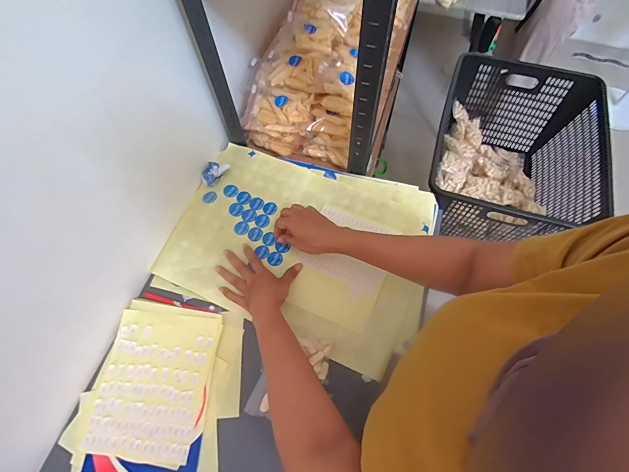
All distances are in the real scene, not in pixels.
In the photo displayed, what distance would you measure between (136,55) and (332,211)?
1.347 feet

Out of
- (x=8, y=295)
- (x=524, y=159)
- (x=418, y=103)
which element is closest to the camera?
(x=8, y=295)

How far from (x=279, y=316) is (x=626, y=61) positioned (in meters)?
2.474

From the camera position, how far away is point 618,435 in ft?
0.553

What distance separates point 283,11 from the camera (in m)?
0.722

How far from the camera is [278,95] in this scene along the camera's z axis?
0.676 metres

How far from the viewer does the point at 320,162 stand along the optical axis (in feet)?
2.388

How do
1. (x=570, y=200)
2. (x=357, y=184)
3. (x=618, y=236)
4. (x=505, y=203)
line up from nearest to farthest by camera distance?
1. (x=618, y=236)
2. (x=357, y=184)
3. (x=570, y=200)
4. (x=505, y=203)

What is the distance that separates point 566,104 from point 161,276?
1.185 metres

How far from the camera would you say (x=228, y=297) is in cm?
57.3

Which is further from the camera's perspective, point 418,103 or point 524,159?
point 418,103

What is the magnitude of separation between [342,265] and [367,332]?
0.125 m

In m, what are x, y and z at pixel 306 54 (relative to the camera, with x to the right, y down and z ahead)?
(-0.015, -0.366, 0.661)

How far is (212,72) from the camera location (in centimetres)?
55.8

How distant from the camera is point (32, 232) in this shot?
490 mm

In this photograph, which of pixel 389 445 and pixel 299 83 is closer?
pixel 389 445

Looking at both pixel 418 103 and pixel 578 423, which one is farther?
pixel 418 103

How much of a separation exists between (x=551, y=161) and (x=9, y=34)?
4.175 ft

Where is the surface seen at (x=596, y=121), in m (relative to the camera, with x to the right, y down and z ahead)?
(0.759, -0.308, 0.847)

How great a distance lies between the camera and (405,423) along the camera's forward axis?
0.882 ft

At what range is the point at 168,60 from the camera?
0.550m

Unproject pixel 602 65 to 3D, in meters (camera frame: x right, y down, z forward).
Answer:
(1.676, -0.993, 1.829)

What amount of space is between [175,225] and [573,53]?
234.2 cm
